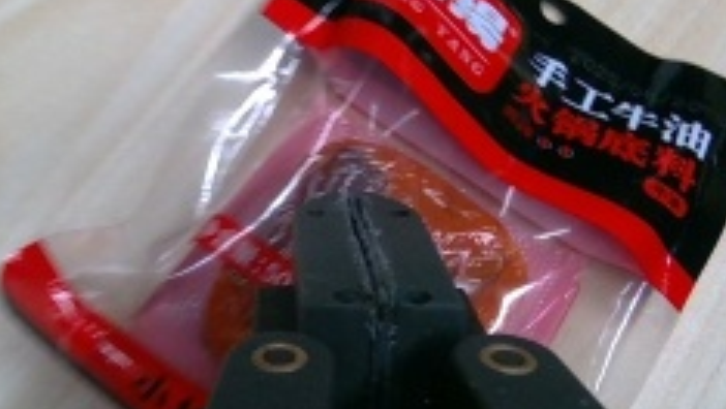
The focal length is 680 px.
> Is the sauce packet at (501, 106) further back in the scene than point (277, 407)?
Yes
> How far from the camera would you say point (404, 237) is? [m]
Roughly 0.094 m
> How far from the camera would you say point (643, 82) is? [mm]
Roughly 175 mm
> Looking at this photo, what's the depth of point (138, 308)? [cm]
Roughly 13.8 cm
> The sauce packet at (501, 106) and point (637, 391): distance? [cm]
Roughly 6.9 cm
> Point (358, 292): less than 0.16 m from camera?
Yes
